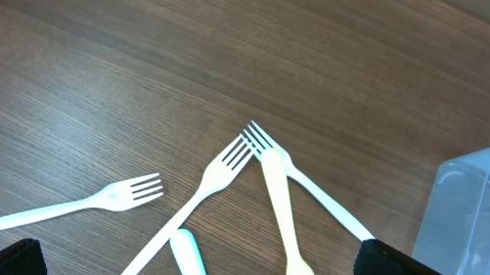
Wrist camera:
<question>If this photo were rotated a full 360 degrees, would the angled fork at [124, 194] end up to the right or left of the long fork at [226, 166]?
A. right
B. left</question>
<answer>B. left</answer>
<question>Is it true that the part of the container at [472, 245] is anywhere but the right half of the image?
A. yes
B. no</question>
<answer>B. no</answer>
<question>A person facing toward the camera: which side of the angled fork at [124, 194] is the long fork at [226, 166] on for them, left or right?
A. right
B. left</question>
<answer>B. left</answer>
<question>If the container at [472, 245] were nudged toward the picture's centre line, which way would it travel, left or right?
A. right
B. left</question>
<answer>B. left</answer>
